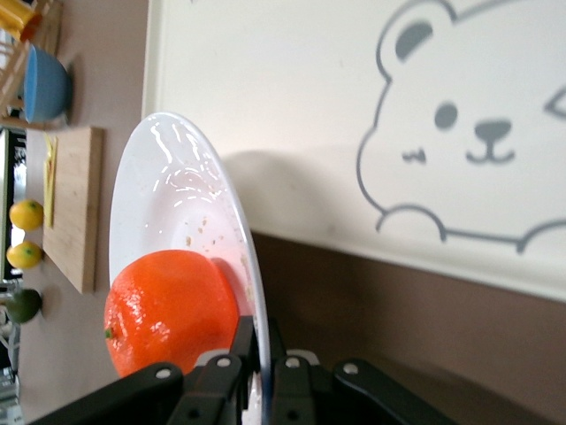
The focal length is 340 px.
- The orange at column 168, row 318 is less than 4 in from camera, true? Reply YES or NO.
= NO
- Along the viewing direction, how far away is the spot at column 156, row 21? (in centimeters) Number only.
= 34
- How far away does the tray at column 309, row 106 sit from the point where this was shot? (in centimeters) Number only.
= 19
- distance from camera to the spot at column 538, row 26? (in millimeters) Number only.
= 114
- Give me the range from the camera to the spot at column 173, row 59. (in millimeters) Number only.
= 315
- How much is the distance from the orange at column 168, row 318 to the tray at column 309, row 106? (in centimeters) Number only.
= 13
